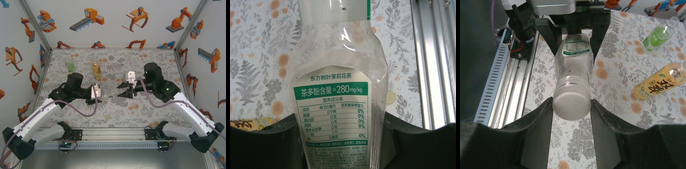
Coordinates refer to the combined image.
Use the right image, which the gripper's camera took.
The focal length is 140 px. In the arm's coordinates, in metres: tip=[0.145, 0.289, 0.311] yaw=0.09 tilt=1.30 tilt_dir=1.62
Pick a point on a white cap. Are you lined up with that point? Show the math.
White cap: at (571, 102)
Spot straight below the gripper: (571, 101)
Offset right in the picture ≈ -0.002 m
Offset up in the picture ≈ -0.005 m
Picture right, in the arm's axes = (cos(yaw), sin(yaw)) = (cos(0.09), sin(0.09)) = (0.996, 0.090)
Picture up, in the arm's axes = (-sin(yaw), cos(yaw)) = (-0.090, 0.996)
Move = offset right × picture right + offset up × picture up = -0.002 × (0.996, 0.090) + (-0.005) × (-0.090, 0.996) = (-0.002, -0.005) m
New position = tip + move = (0.145, 0.289) + (-0.002, -0.005) = (0.143, 0.284) m
Distance to move = √((-0.002)² + (-0.005)²) = 0.005 m
Lined up (within 0.02 m)? 0.005 < 0.02, so yes
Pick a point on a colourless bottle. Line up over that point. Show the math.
Colourless bottle: at (573, 70)
Spot straight below the gripper: (571, 101)
Offset right in the picture ≈ 0.002 m
Offset up in the picture ≈ 0.039 m
Picture right, in the arm's axes = (cos(yaw), sin(yaw)) = (cos(0.09), sin(0.09)) = (0.996, 0.090)
Picture up, in the arm's axes = (-sin(yaw), cos(yaw)) = (-0.090, 0.996)
Move = offset right × picture right + offset up × picture up = 0.002 × (0.996, 0.090) + 0.039 × (-0.090, 0.996) = (-0.002, 0.039) m
New position = tip + move = (0.145, 0.289) + (-0.002, 0.039) = (0.143, 0.328) m
Distance to move = √((-0.002)² + 0.039²) = 0.039 m
Lined up to begin with (within 0.02 m)? 0.039 ≥ 0.02, so no
